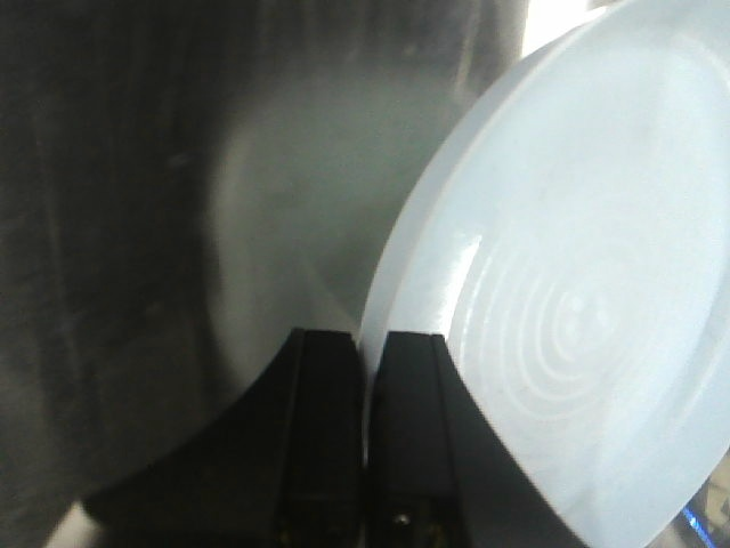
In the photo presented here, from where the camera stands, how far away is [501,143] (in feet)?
0.419

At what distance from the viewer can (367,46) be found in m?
0.228

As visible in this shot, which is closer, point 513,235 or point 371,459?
point 371,459

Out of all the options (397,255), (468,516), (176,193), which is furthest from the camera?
(176,193)

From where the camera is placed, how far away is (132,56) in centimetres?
18.1

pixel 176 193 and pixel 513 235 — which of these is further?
pixel 176 193

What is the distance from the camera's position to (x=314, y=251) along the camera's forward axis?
9.20 inches

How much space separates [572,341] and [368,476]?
10.5cm

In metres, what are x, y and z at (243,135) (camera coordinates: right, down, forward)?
(-0.039, -0.040, 0.203)

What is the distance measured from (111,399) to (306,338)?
0.398 ft

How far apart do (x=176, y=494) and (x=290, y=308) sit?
165 mm

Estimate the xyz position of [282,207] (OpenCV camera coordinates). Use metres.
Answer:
(-0.027, -0.016, 0.221)

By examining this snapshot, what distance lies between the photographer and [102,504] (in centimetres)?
6.1

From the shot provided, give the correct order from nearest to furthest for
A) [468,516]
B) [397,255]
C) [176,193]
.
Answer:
[468,516]
[397,255]
[176,193]

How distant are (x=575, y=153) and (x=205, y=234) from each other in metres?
0.127

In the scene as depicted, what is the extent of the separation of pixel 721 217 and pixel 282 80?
0.497 ft

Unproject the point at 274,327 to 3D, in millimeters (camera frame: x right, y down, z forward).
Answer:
(-31, 32, 222)

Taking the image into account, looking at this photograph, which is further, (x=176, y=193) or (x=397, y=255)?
(x=176, y=193)

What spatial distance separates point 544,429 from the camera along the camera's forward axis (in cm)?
16.8

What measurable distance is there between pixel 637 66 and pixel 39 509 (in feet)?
0.745

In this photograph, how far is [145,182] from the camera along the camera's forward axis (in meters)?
0.189

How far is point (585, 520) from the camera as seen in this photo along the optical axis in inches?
7.22

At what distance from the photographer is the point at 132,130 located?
184 millimetres
